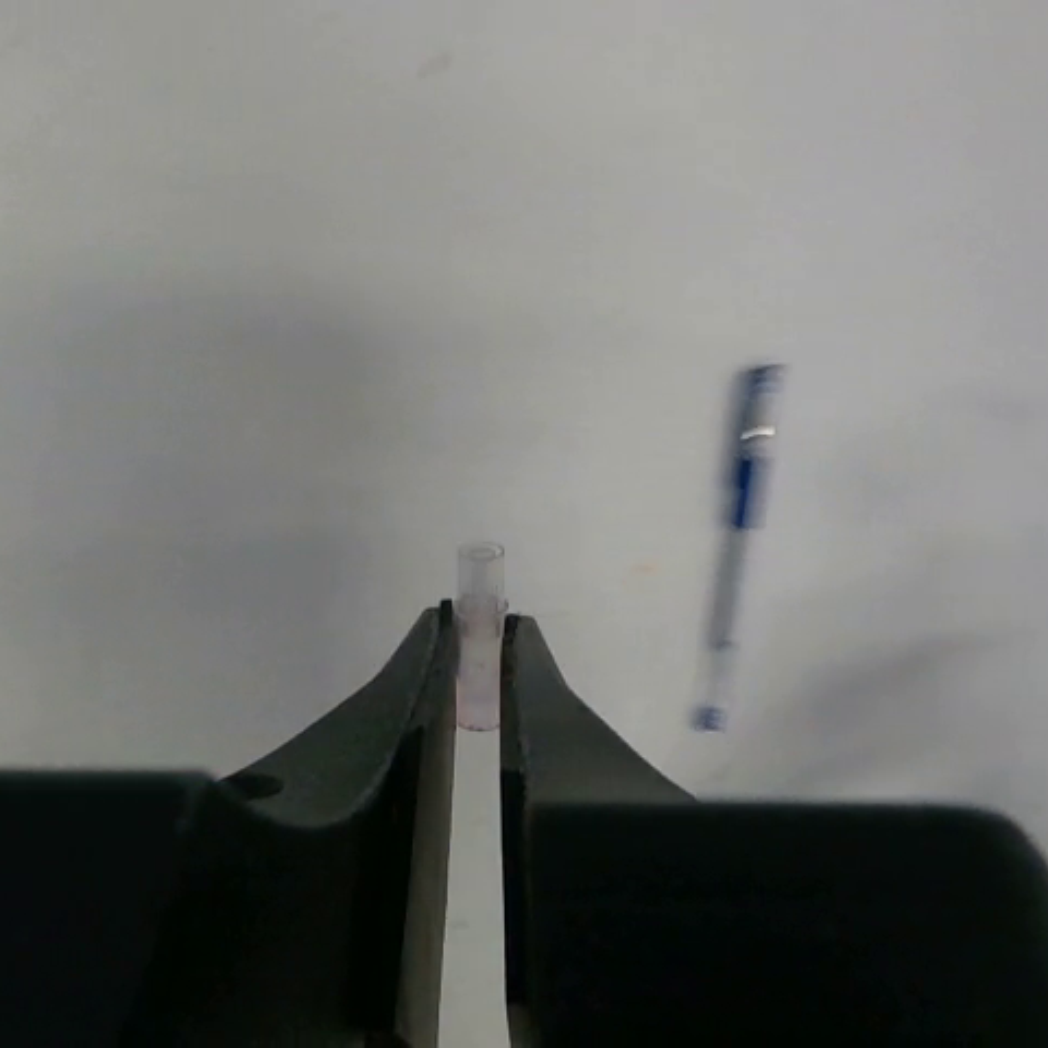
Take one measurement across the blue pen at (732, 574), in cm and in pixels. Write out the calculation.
Actual span ≈ 14.8 cm
Edges: (711, 729), (762, 368)
Apparent span = sqrt((762 - 711)^2 + (729 - 368)^2) = 365 px
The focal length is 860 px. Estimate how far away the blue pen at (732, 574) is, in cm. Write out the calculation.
Distance = focal length * actual span / apparent span = 860 * 14.8 / 365 = 34.9 cm
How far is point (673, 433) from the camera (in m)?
0.314
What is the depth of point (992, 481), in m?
0.448
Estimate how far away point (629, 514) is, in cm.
30.8
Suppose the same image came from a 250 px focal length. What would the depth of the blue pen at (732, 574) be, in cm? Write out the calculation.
Distance = focal length * actual span / apparent span = 250 * 14.8 / 365 = 10.1 cm
